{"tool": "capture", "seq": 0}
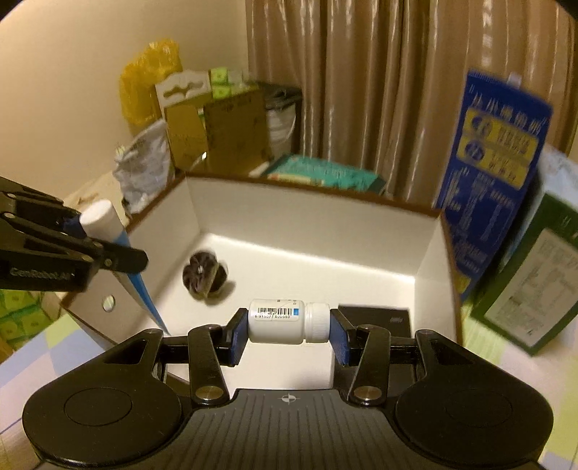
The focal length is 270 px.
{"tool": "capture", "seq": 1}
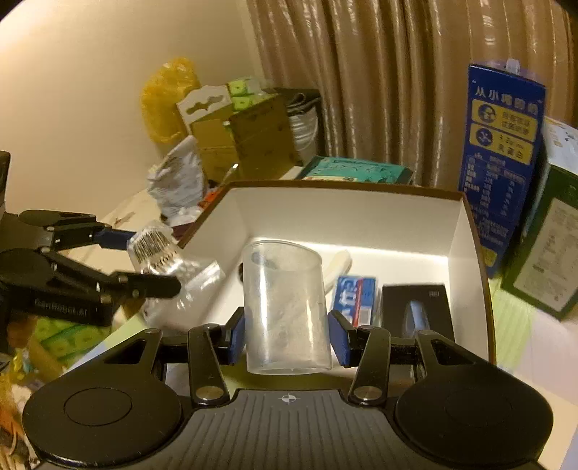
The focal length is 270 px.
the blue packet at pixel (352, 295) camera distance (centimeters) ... 31
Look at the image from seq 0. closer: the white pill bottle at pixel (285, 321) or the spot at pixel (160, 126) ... white pill bottle at pixel (285, 321)
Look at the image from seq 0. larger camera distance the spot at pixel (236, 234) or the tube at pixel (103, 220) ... spot at pixel (236, 234)
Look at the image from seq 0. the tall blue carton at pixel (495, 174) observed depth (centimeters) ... 19
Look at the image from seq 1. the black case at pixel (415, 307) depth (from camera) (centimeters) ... 26
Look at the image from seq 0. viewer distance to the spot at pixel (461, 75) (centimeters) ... 78
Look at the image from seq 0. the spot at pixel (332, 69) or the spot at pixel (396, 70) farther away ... spot at pixel (332, 69)
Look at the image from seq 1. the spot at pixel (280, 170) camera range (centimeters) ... 126
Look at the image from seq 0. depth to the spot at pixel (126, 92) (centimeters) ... 101
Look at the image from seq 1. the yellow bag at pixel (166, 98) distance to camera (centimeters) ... 110
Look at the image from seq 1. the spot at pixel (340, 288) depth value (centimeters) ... 32
